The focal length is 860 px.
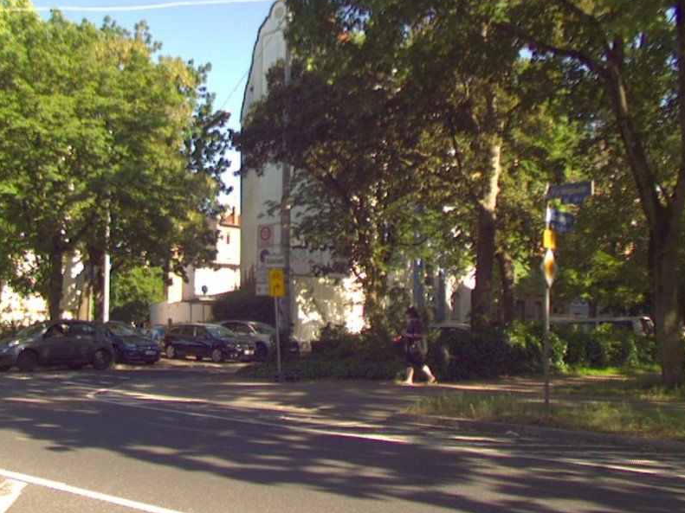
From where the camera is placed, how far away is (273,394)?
57.9 ft

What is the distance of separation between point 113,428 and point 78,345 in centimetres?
1350

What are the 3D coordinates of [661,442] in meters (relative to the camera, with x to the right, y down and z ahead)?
(3.95, 2.28, 11.38)

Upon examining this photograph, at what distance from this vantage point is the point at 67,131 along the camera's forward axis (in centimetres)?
2455

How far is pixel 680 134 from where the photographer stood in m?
16.0

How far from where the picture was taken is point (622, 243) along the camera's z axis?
33858mm

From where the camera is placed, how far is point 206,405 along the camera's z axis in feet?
52.5

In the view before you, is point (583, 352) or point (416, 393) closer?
point (416, 393)

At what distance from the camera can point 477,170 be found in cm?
2183

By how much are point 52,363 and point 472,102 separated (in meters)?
13.3

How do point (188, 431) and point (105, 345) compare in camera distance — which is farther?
point (105, 345)

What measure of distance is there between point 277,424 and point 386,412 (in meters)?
2.59

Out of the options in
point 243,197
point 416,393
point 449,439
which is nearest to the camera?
point 449,439

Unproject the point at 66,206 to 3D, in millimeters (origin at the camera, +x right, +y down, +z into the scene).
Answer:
(-10299, -1820, 31265)

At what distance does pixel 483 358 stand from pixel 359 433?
9.46 metres

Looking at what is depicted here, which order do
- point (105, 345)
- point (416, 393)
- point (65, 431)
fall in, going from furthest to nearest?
point (105, 345) → point (416, 393) → point (65, 431)

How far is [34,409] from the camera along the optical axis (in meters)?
13.7

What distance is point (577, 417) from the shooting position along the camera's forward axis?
12942 millimetres

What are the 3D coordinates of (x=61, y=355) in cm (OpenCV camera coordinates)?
(-800, 276, 2379)

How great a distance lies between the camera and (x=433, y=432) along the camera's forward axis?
12.8 metres

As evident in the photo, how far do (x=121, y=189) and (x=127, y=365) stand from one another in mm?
6481

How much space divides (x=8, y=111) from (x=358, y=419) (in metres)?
15.4

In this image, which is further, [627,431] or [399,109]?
[399,109]
